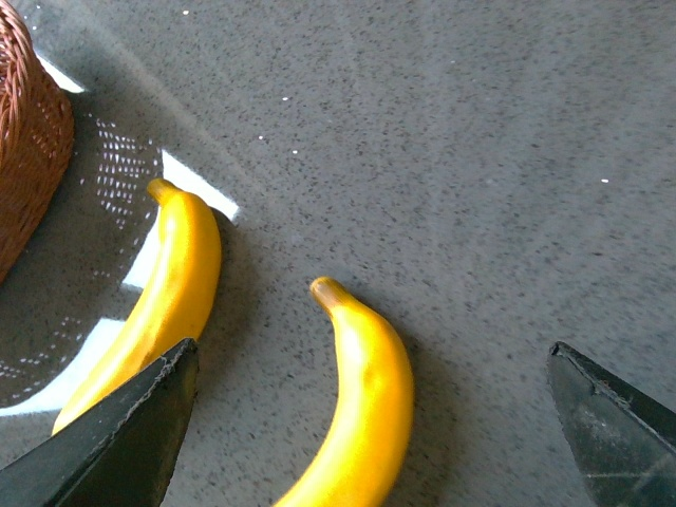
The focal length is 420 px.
[request] To push the banana at column 172, row 311 off the nearer of the photo's left and right edges, which side of it do I poke, left or right?
[reply] right
[request] With the camera held level facing north, which way from centre lies the wicker basket at column 36, row 115, east or west?
[reply] west
[request] If the arm reached for the image centre instead of the banana at column 172, row 311, which way would it need to shift to reach the banana at column 172, row 311, right or left?
[reply] left
